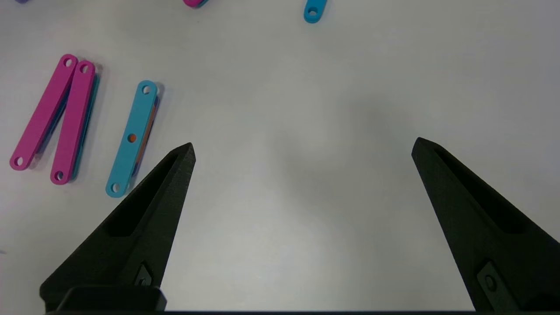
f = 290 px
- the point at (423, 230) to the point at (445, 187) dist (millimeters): 175
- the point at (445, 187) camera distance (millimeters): 98
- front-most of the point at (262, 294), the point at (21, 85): point at (262, 294)
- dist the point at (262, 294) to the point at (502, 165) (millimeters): 245
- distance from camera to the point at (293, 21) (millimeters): 290
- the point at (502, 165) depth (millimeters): 253
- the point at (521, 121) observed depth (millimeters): 258
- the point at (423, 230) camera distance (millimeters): 250
